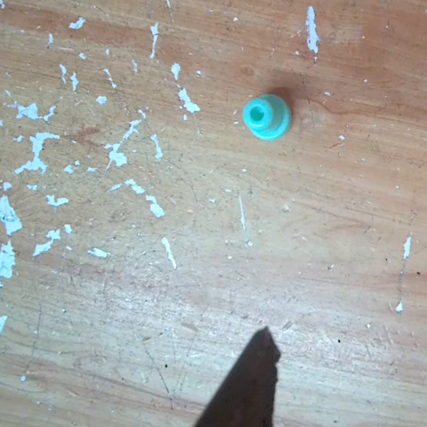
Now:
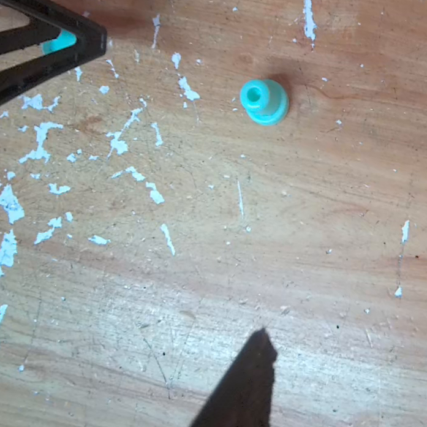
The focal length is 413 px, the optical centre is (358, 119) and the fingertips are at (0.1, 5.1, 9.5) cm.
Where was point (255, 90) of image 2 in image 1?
[258, 109]
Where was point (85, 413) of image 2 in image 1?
[88, 422]
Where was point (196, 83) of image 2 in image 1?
[197, 95]
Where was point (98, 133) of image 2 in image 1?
[96, 145]
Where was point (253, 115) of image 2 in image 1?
[256, 131]
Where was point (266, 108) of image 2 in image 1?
[269, 126]
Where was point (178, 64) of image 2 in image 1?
[178, 75]
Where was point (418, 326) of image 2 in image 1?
[418, 340]
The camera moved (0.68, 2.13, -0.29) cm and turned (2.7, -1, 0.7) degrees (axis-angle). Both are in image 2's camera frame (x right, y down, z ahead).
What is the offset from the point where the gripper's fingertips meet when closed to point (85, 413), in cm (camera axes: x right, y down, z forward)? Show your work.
Match in image 1: (88, 422)
Lens distortion: small
Without the rotation = (88, 422) rotated by (-2.7, 1, -0.7) degrees = (92, 453)
Shift in y = 453 − 413 = 40 px
Pixels from centre = 453 − 119 = 334 px
Depth = (focal length × move down − pixels from centre × move ahead) / shift = (413 × 2.13 − 334 × (-0.29)) / 40 = (879.69 − (-96.86)) / 40 = 976.55 / 40 = 24.4 cm
Right of the camera ≈ -16.2 cm
Down from the camera ≈ 16.2 cm
From the fingertips = (right, down, depth) − fingertips = (-16.2, 16.2, 24.4) − (0.1, 5.1, 9.5) = (-16.3, 11.1, 14.9) cm
Between the fingers? no
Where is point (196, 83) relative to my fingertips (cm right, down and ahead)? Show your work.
Match in image 1: (197, 95)
Lens distortion: small
Without the rotation = (197, 95) rotated by (-2.7, 1, -0.7) degrees = (205, 116)
Shift in y = 116 − 83 = 33 px
Pixels from centre = 116 − 119 = -3 px
Depth = (focal length × move down − pixels from centre × move ahead) / shift = (413 × 2.13 − (-3) × (-0.29)) / 33 = (879.69 − 0.87) / 33 = 878.82 / 33 = 26.6 cm
Right of the camera ≈ -10.4 cm
Down from the camera ≈ -2.1 cm
From the fingertips = (right, down, depth) − fingertips = (-10.4, -2.1, 26.6) − (0.1, 5.1, 9.5) = (-10.5, -7.2, 17.1) cm
Between the fingers? no
